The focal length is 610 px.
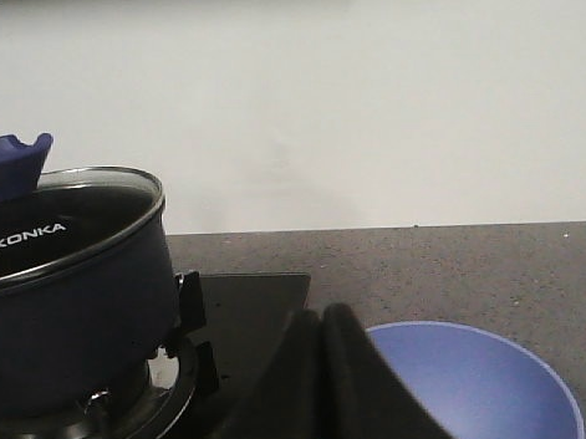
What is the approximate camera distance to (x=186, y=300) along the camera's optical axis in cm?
47.9

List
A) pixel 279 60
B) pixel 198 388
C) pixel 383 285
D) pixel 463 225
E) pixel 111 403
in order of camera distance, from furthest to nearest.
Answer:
pixel 463 225
pixel 279 60
pixel 383 285
pixel 198 388
pixel 111 403

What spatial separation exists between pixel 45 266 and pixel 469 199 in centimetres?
44.8

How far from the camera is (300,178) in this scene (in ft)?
2.137

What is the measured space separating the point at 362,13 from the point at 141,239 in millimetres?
329

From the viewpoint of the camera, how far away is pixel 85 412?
36.9cm

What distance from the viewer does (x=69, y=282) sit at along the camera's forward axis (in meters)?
0.328

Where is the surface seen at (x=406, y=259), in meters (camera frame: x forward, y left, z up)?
(0.584, -0.109, -0.038)

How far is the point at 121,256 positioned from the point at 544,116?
435 mm

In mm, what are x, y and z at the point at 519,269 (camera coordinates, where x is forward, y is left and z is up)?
(544, -204, -45)

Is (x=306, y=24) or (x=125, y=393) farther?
(x=306, y=24)

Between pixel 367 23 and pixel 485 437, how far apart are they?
1.251ft

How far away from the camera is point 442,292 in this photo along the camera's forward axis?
0.528 metres

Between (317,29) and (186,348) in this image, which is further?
(317,29)

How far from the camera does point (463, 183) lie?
0.630 meters

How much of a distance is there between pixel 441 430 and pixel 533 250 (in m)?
0.536

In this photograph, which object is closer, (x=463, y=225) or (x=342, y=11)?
(x=342, y=11)

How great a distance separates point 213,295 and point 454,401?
0.262 metres

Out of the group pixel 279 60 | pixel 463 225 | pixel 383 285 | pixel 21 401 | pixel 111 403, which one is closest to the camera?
pixel 21 401

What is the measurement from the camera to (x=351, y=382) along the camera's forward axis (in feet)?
0.281

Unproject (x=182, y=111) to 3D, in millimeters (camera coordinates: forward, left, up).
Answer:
(634, 115, 112)

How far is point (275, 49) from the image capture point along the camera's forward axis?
1.942 feet

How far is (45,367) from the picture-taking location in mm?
339
